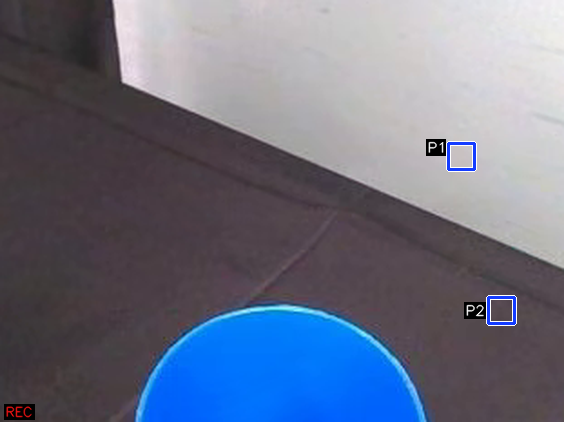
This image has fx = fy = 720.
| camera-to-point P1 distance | 76.9 cm |
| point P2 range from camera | 41.4 cm |
